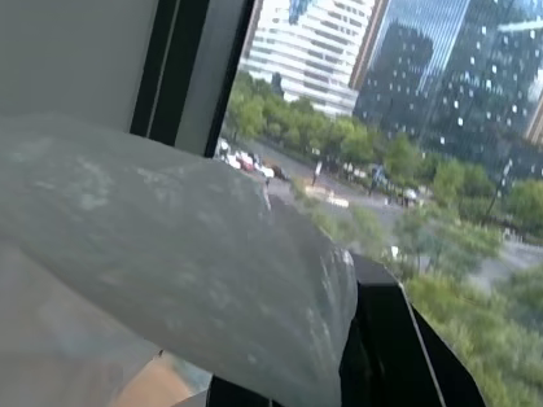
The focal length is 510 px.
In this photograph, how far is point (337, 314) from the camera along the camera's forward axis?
2.71 inches

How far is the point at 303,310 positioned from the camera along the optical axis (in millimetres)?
68

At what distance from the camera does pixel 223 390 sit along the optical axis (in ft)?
0.210

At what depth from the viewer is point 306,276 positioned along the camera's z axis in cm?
7.1

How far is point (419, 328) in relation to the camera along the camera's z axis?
69mm

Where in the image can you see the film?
(112,243)

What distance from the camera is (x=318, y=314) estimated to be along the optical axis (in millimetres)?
68

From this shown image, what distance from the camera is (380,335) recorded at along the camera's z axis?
0.218 ft

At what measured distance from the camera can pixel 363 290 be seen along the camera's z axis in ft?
0.235
